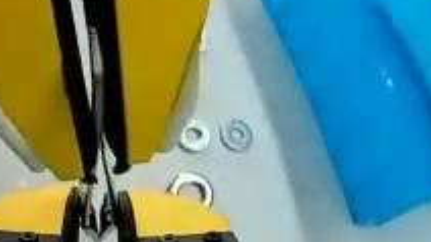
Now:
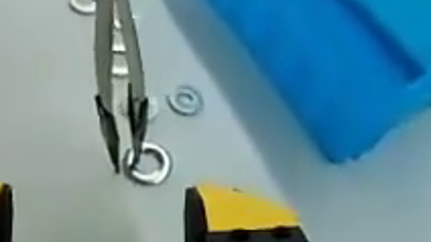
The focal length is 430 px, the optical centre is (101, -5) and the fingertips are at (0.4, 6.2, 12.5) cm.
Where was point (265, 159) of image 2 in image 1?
[299, 211]
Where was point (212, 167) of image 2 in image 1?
[247, 210]
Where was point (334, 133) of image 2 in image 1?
[365, 195]
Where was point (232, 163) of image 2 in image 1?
[267, 209]
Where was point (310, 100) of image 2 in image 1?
[351, 158]
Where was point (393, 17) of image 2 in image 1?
out of view
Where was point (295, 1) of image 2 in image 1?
[358, 50]
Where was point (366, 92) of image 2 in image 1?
[404, 161]
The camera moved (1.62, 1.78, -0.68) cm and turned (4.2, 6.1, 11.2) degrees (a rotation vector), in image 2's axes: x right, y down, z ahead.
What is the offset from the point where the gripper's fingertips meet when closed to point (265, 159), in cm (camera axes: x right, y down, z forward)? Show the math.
Match in image 1: (299, 211)
Lens distortion: too large to triangulate
Depth ≈ 16.2 cm
Right of the camera ≈ 6.9 cm
Down from the camera ≈ 6.9 cm
Offset = (right, down, depth) − fingertips = (6.9, 6.9, 16.2) − (0.4, 6.2, 12.5) = (6.5, 0.7, 3.7) cm
If I closed now, would that point be between the fingertips? no
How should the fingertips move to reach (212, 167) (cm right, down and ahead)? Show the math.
Match in image 1: (247, 210)
Lens distortion: too large to triangulate
Depth ≈ 15.8 cm
Right of the camera ≈ 4.4 cm
Down from the camera ≈ 6.9 cm
Offset = (right, down, depth) − fingertips = (4.4, 6.9, 15.8) − (0.4, 6.2, 12.5) = (4.0, 0.7, 3.3) cm
If I closed now, would that point be between the fingertips? no
